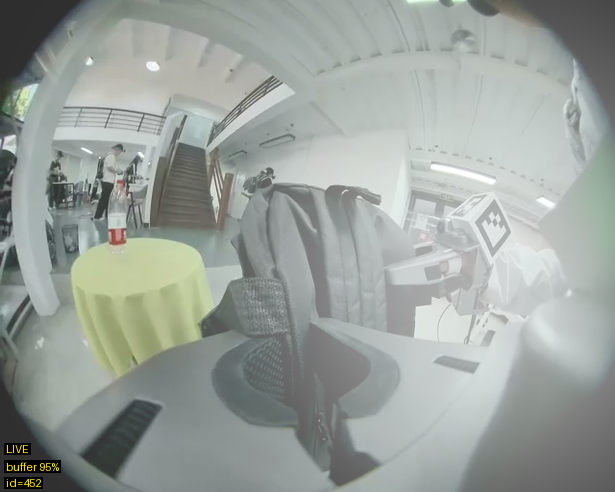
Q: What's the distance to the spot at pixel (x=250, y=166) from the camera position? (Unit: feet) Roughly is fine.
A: Its depth is about 15 feet.
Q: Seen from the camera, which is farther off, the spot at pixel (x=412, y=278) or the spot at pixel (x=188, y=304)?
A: The spot at pixel (x=188, y=304).
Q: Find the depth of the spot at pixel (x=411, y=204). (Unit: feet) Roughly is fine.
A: That's 12 feet.
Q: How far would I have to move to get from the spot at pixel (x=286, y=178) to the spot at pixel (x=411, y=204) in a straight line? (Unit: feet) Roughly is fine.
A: Straight line: 12 feet.
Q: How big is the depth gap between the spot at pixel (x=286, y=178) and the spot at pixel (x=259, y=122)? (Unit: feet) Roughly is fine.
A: 4 feet more distance.
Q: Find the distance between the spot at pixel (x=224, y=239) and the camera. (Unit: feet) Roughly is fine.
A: 8 feet, roughly.
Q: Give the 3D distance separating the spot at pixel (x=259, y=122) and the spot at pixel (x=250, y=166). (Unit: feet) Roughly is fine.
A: Estimated: 8 feet.
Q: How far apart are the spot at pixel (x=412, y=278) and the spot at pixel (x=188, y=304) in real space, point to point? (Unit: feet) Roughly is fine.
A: Just about 2 feet.
